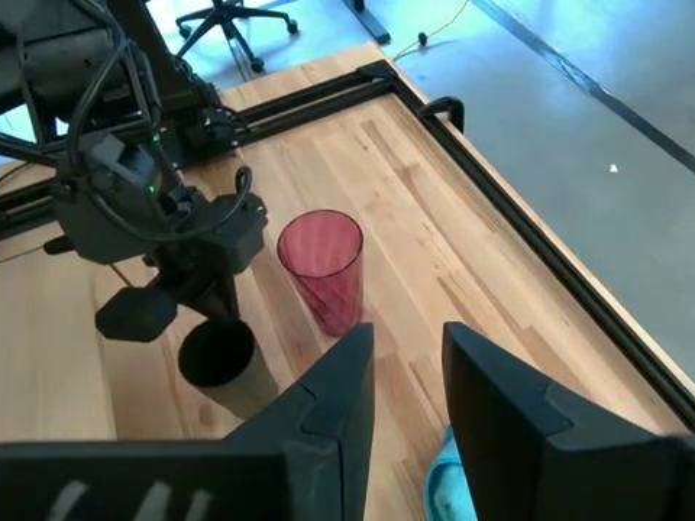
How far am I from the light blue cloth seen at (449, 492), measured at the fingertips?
That's about 39.6 cm.
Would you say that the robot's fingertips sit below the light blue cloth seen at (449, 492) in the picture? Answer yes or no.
No.
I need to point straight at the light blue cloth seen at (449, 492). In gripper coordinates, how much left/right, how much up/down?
It's 6.5 cm to the right and 30.5 cm down in the gripper's frame.
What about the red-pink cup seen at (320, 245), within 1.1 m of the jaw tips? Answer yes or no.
Yes
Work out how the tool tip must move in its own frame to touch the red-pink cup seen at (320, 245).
In the end effector's own frame, reaching the red-pink cup seen at (320, 245) takes a move of 6.7 cm to the left, 11.5 cm down and 41.6 cm forward.
